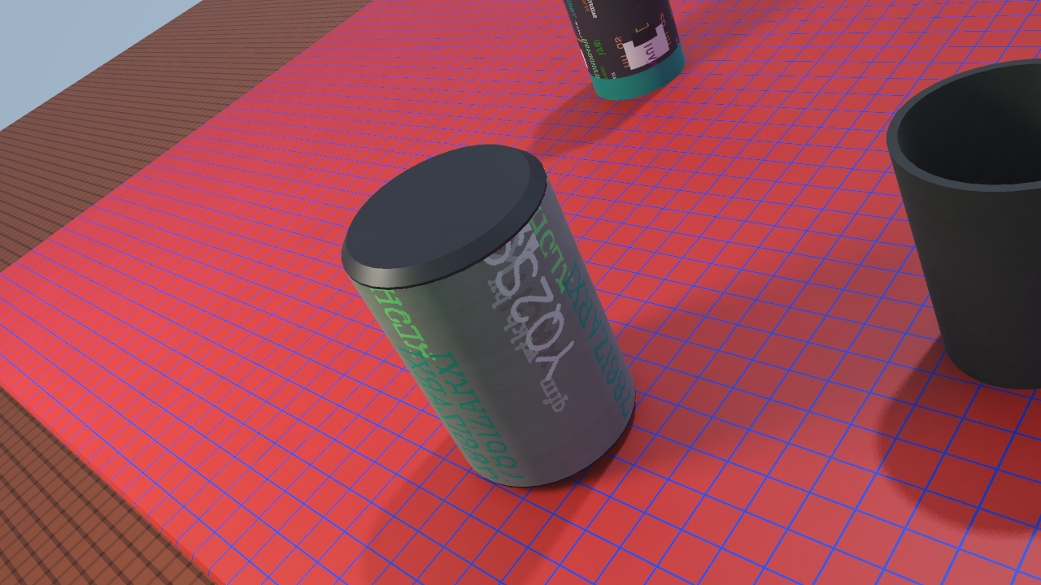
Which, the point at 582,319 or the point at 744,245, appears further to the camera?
the point at 744,245

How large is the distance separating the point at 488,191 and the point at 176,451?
245mm

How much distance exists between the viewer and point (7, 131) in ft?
12.961

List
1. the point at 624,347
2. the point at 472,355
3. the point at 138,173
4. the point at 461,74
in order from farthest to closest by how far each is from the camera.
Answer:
the point at 138,173
the point at 461,74
the point at 624,347
the point at 472,355

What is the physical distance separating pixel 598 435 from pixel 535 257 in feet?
0.261

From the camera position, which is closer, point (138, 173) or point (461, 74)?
point (461, 74)

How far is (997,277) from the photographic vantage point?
0.798 feet

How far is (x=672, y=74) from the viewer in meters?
0.520

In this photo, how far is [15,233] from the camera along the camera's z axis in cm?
282.3

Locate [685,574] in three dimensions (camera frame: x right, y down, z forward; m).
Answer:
(0.052, 0.090, 0.271)

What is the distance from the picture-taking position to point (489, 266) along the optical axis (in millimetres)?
256

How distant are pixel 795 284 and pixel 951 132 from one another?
9.5 centimetres

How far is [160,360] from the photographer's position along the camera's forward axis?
1.625 feet

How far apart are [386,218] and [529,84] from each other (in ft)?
1.102

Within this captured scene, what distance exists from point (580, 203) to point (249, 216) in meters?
0.266

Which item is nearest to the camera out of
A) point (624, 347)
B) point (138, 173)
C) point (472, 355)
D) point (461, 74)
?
point (472, 355)

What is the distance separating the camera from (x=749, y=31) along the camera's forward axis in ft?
1.747

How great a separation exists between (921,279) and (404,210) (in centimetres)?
19.8

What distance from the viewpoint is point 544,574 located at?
290 millimetres

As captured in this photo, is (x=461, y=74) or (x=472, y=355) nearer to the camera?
(x=472, y=355)

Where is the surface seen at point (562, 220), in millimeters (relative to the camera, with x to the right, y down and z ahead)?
(14, -24, 281)

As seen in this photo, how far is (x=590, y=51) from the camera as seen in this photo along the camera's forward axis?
514 millimetres

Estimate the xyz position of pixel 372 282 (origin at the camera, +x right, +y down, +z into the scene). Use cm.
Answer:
(-4.6, -0.3, 26.4)
